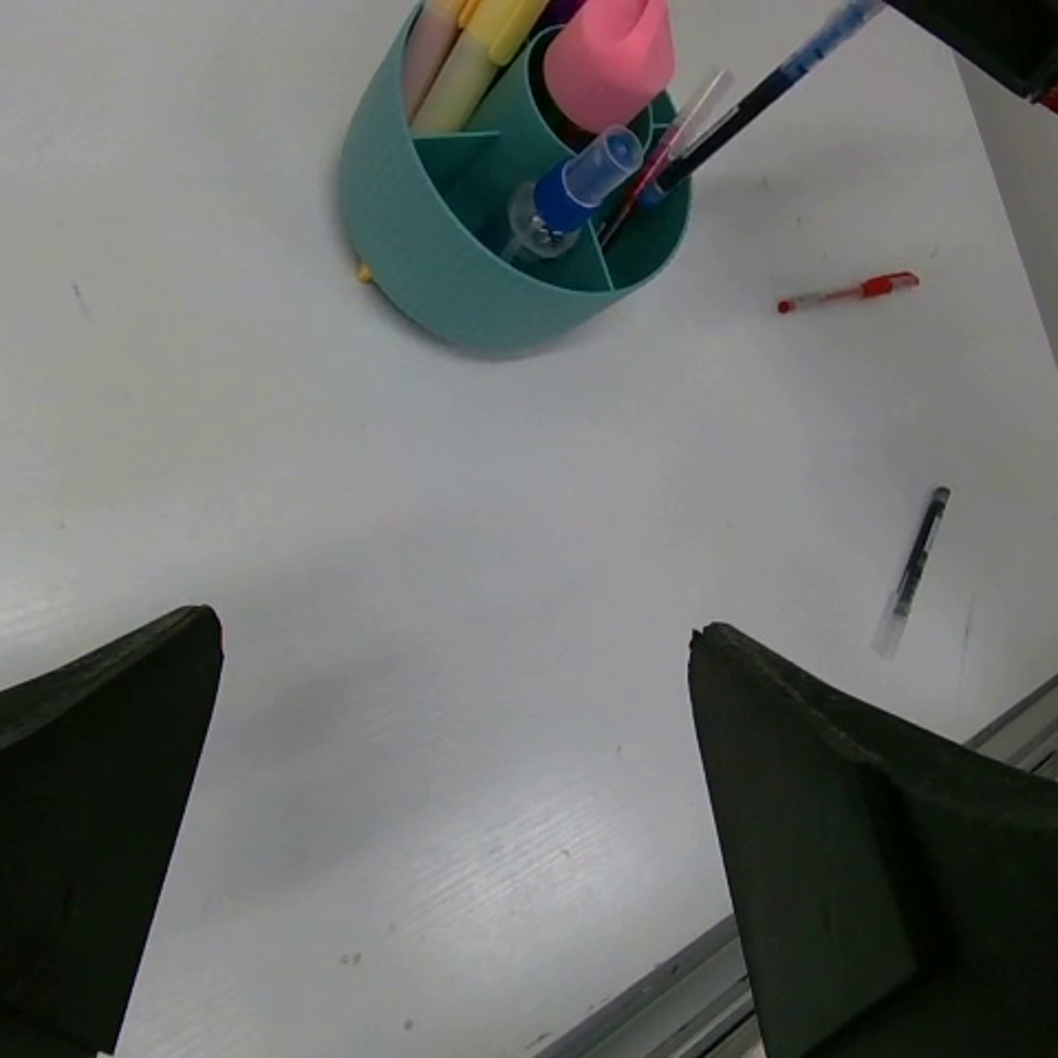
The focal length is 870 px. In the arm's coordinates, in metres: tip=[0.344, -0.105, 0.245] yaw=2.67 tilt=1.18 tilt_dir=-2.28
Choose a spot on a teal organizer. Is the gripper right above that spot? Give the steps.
Teal organizer: pixel (419, 197)
Spot straight below the gripper: (193, 693)
Offset right in the picture ≈ 0.054 m
Offset up in the picture ≈ 0.189 m
Picture right, in the arm's axes = (cos(yaw), sin(yaw)) = (cos(2.67), sin(2.67)) = (-0.891, 0.454)
Picture up, in the arm's axes = (-sin(yaw), cos(yaw)) = (-0.454, -0.891)
Move = offset right · picture right + offset up · picture up = 0.054 · (-0.891, 0.454) + 0.189 · (-0.454, -0.891) = (-0.134, -0.144) m
Goal = tip + move = (0.344, -0.105) + (-0.134, -0.144) = (0.210, -0.249) m
Distance to move = √((-0.134)² + (-0.144)²) = 0.197 m
Lined up (within 0.02 m)? 0.197 ≥ 0.02, so no
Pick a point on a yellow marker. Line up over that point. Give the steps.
Yellow marker: pixel (472, 60)
Spot straight below the gripper: (193, 693)
Offset right in the picture ≈ 0.069 m
Offset up in the picture ≈ 0.248 m
Picture right, in the arm's axes = (cos(yaw), sin(yaw)) = (cos(2.67), sin(2.67)) = (-0.891, 0.454)
Picture up, in the arm's axes = (-sin(yaw), cos(yaw)) = (-0.454, -0.891)
Move = offset right · picture right + offset up · picture up = 0.069 · (-0.891, 0.454) + 0.248 · (-0.454, -0.891) = (-0.174, -0.190) m
Goal = tip + move = (0.344, -0.105) + (-0.174, -0.190) = (0.170, -0.295) m
Distance to move = √((-0.174)² + (-0.190)²) = 0.258 m
Lined up before the move (within 0.02 m)? 0.258 ≥ 0.02, so no
